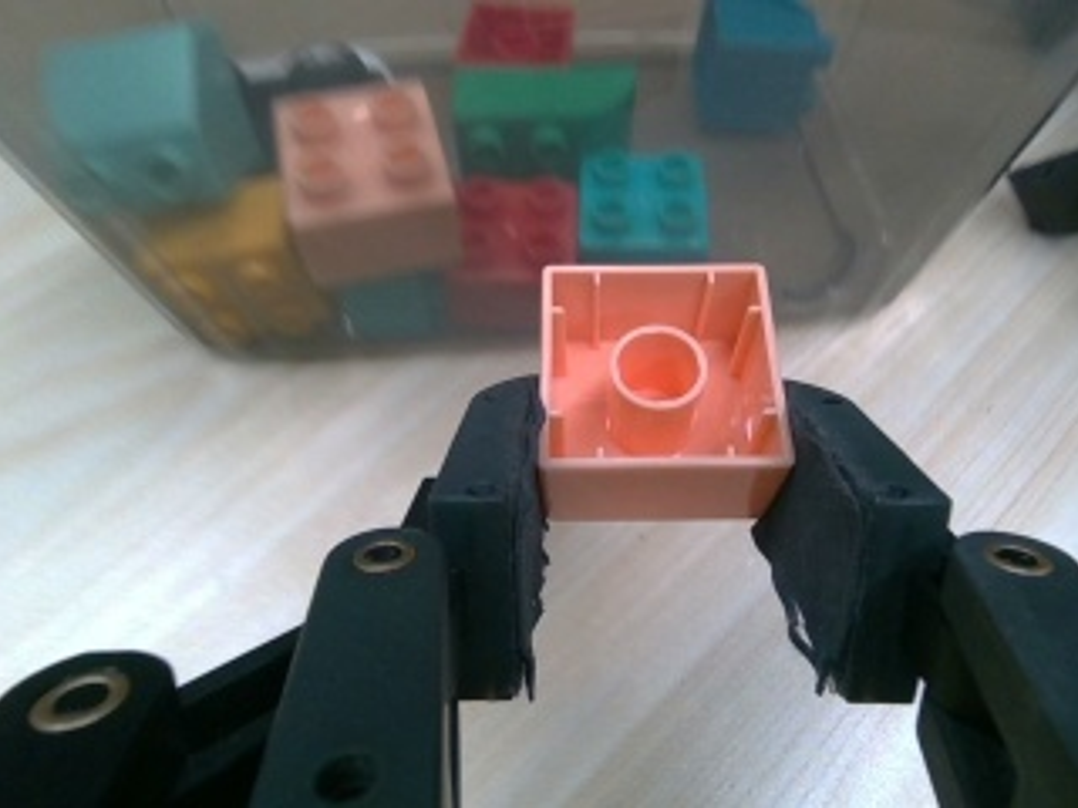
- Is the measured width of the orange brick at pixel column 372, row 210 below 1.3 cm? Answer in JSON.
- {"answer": false}
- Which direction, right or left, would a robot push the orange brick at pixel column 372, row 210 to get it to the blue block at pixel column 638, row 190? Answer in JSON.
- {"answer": "right"}
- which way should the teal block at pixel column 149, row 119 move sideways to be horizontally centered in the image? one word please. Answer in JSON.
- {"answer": "right"}
